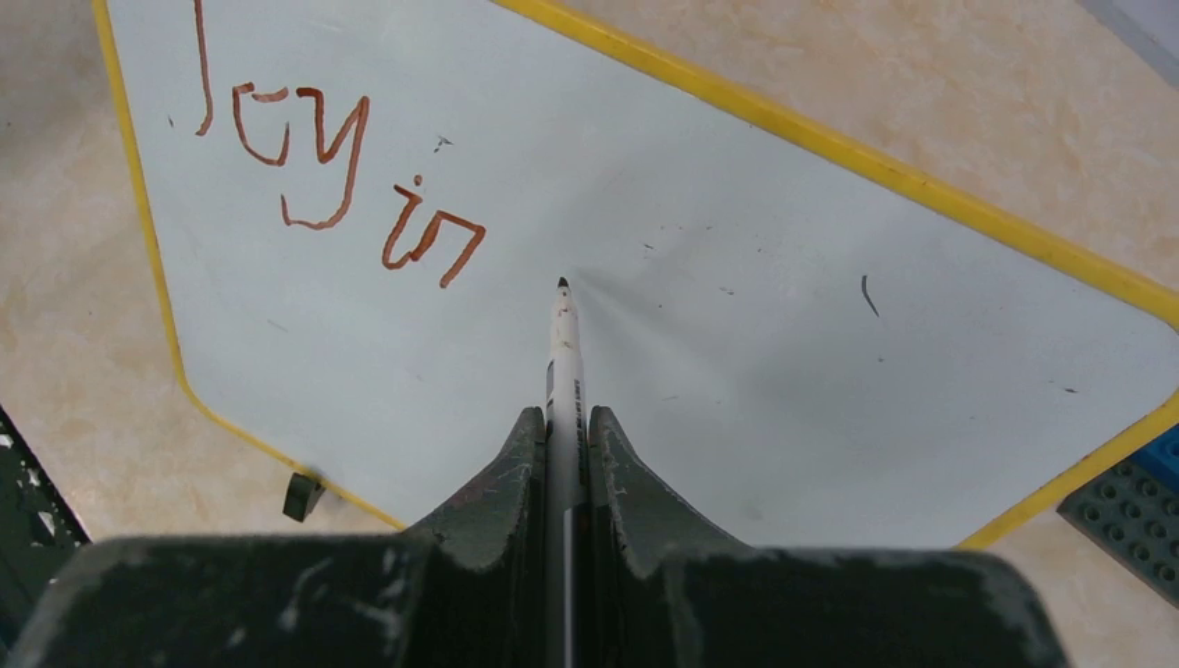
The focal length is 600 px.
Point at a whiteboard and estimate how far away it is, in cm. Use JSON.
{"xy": [857, 372], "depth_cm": 17.7}
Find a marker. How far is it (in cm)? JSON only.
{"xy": [562, 402], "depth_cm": 13.7}
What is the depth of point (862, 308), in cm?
16.6
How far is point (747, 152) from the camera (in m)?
0.153
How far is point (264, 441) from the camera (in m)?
0.338
